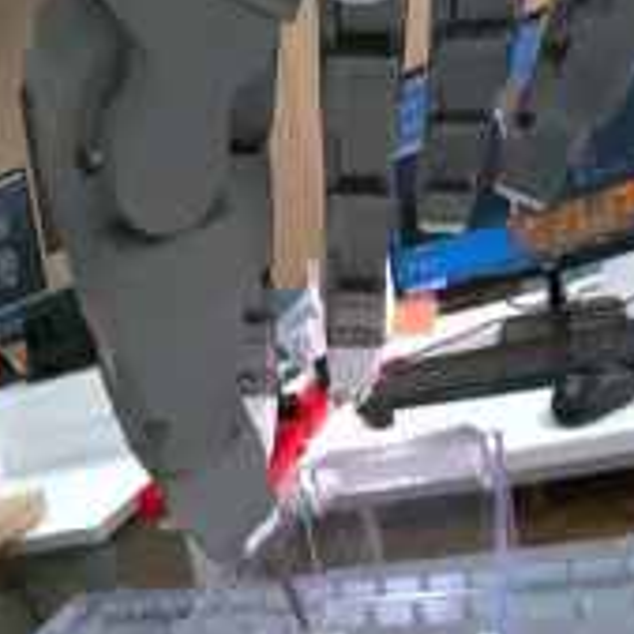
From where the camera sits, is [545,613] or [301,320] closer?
[545,613]

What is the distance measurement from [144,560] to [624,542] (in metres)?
0.623

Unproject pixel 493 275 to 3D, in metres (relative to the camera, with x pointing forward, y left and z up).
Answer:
(0.883, -0.305, 0.053)

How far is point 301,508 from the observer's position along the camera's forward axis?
0.853 ft

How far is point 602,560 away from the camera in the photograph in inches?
9.40

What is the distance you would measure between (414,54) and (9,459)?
2169 mm

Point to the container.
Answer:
(500, 575)

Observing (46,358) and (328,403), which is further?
(46,358)

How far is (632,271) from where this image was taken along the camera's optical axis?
102.0 cm

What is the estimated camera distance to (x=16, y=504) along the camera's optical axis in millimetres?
811

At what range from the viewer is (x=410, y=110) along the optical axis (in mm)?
945

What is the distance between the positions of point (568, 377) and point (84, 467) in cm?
91.7

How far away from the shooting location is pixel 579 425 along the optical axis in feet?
1.721

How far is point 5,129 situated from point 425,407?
11.162 ft

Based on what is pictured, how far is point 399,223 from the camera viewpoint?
0.960 meters

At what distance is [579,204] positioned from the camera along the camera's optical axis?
2.675 feet

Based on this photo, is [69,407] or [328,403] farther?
[69,407]

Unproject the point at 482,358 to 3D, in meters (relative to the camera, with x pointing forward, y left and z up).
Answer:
(0.794, -0.258, -0.049)
